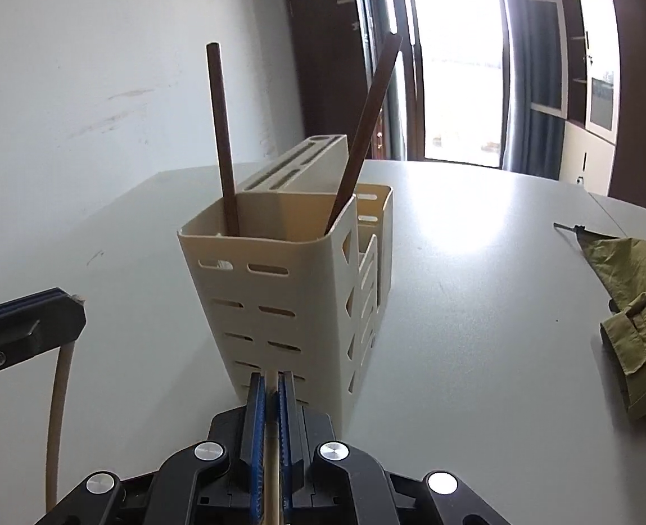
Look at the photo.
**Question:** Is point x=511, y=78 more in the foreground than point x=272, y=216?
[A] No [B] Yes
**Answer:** [A] No

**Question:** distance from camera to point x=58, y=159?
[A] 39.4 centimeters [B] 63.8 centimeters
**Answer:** [B] 63.8 centimeters

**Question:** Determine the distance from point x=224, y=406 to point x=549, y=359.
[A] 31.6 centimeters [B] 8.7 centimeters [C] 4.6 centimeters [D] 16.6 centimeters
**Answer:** [A] 31.6 centimeters

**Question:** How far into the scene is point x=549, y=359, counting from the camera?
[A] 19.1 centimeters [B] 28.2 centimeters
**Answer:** [B] 28.2 centimeters

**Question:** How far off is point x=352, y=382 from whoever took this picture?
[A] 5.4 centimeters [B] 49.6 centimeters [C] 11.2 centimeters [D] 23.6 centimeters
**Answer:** [D] 23.6 centimeters

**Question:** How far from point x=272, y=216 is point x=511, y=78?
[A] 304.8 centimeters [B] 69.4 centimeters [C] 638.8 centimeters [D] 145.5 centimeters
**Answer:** [A] 304.8 centimeters

